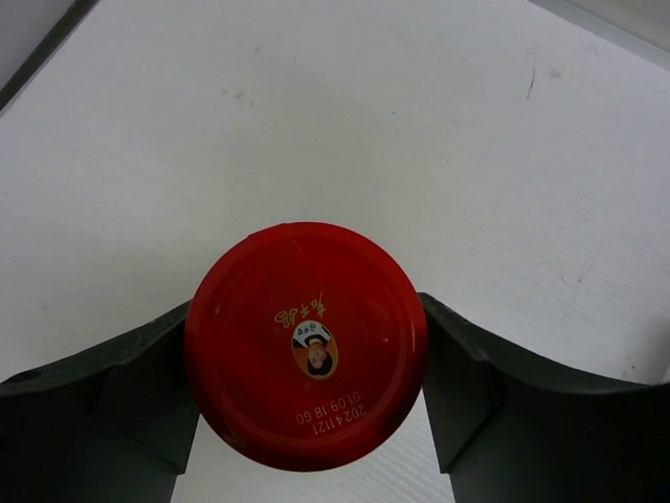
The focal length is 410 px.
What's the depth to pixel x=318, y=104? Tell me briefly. Looks like 27.2 cm.
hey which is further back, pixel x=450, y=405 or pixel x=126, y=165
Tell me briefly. pixel x=126, y=165
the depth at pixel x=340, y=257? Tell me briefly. Close to 11.2 cm.
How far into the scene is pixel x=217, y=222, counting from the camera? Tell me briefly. 25.3 cm or so.
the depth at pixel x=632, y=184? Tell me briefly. Roughly 26.7 cm.
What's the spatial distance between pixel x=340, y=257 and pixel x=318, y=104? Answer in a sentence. The distance is about 19.0 cm.
